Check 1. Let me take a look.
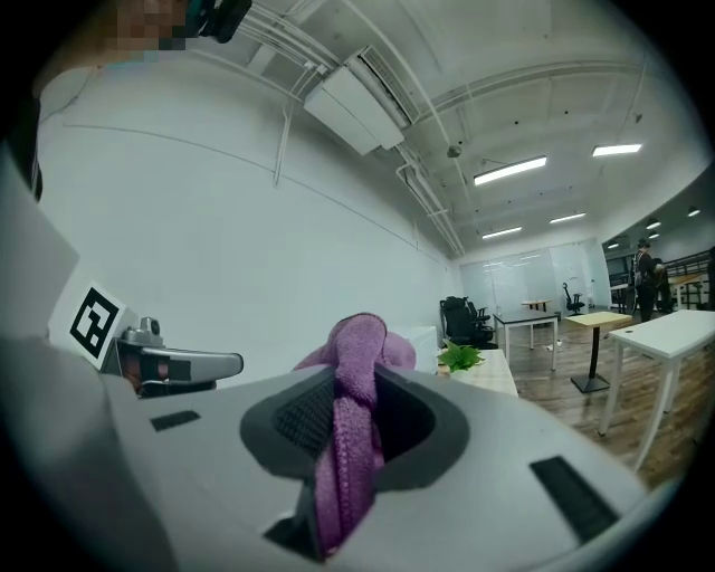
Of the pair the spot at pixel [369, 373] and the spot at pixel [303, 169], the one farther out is the spot at pixel [303, 169].
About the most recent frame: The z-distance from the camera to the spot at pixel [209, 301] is 26 inches.
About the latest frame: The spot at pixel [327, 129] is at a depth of 55 inches.
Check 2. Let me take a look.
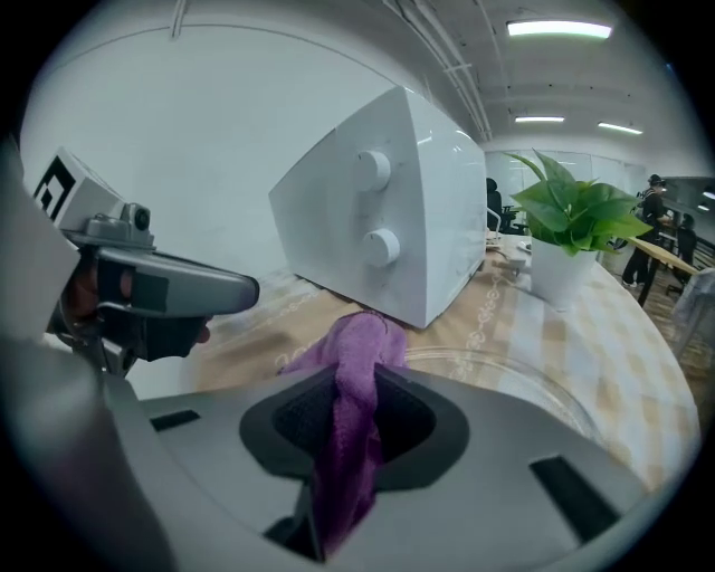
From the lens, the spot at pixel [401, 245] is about 6 inches away.
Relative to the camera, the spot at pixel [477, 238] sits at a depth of 10 inches.
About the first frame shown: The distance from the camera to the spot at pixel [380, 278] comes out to 71 inches.
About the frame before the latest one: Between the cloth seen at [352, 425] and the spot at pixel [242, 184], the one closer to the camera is the cloth seen at [352, 425].
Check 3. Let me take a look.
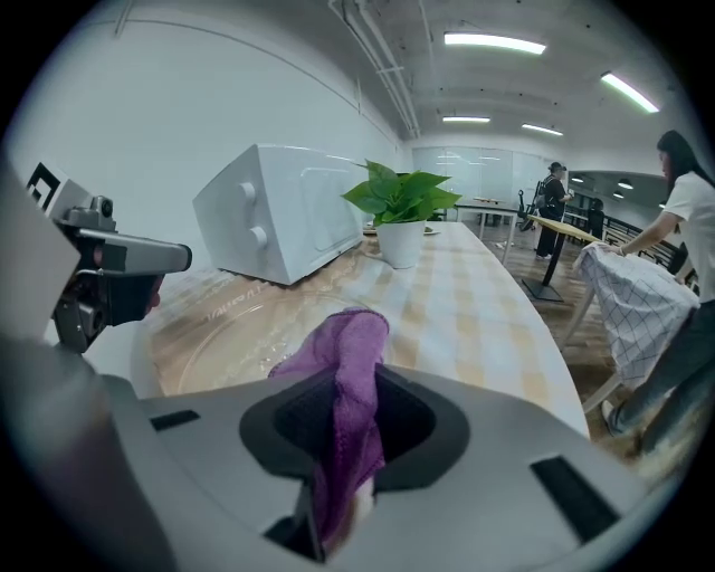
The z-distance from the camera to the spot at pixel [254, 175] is 8 inches.
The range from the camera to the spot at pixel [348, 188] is 16 inches.
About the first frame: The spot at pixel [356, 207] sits 65 inches from the camera.
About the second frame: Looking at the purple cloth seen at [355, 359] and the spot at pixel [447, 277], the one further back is the spot at pixel [447, 277].
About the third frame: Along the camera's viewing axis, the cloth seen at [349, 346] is 4 inches out.
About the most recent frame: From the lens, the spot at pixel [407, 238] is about 12 inches away.
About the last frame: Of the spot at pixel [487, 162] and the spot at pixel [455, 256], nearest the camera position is the spot at pixel [455, 256].
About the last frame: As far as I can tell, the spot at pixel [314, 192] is 12 inches from the camera.
